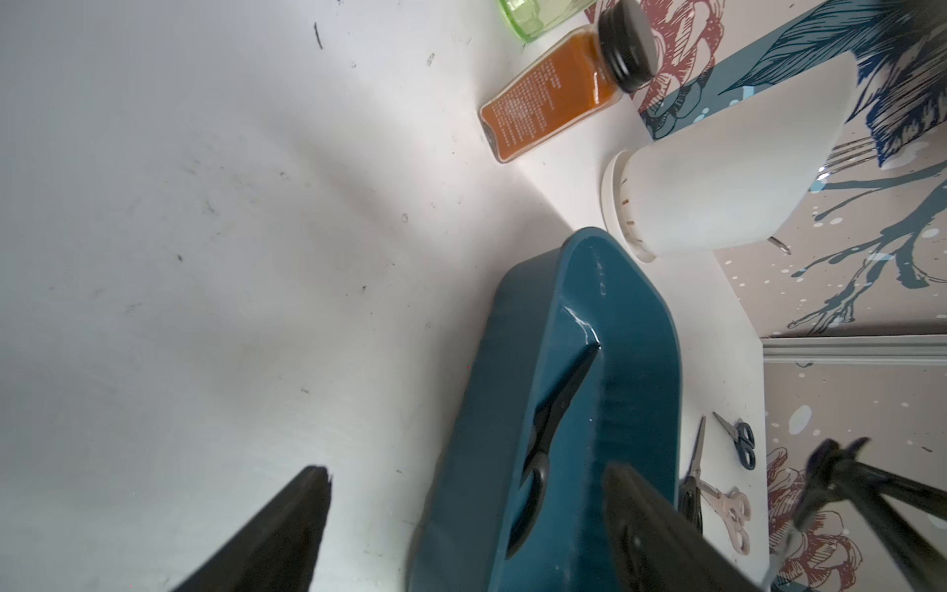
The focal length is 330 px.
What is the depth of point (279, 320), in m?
0.147
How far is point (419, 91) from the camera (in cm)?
21.5
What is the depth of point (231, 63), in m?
0.148
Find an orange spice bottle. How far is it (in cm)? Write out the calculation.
Position in the image: (600, 64)
Endpoints: (547, 50), (589, 114)
Apparent span = sqrt((589 - 547)^2 + (114 - 50)^2) = 77 px
Real span: about 4.3 cm
Distance from the camera = focal length * real span / apparent span = 330 * 4.3 / 77 = 18.4 cm
